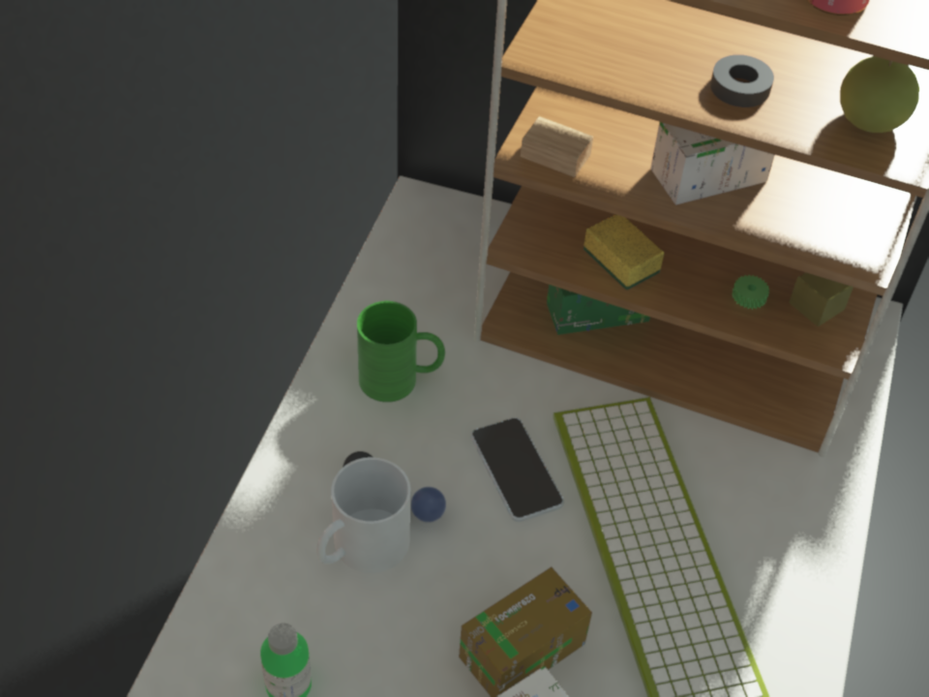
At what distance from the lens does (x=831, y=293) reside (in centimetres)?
161.8

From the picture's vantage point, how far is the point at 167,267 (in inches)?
116.04

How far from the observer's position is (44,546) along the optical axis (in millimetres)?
2491

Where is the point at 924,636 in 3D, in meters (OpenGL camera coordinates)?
(0.828, -0.518, -2.446)

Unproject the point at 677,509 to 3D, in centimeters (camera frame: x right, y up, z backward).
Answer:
(25.8, -19.5, -164.3)

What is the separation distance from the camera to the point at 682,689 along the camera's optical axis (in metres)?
1.492

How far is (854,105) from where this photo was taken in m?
1.389

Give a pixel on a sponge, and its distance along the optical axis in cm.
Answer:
(623,251), 166.5 cm

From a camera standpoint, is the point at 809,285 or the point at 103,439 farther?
the point at 103,439

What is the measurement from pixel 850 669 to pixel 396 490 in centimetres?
117.8

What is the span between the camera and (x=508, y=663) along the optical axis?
144.0 cm

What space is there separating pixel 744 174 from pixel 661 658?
21.96 inches

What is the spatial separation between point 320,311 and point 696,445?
4.330 feet

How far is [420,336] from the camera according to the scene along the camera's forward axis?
1.699m

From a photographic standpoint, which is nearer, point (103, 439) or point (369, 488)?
point (369, 488)

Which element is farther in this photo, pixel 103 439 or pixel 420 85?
pixel 103 439

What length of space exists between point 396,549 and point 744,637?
1.341 ft

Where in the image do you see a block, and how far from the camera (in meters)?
(556, 146), 1.570 meters

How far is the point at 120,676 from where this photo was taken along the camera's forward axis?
2333 millimetres
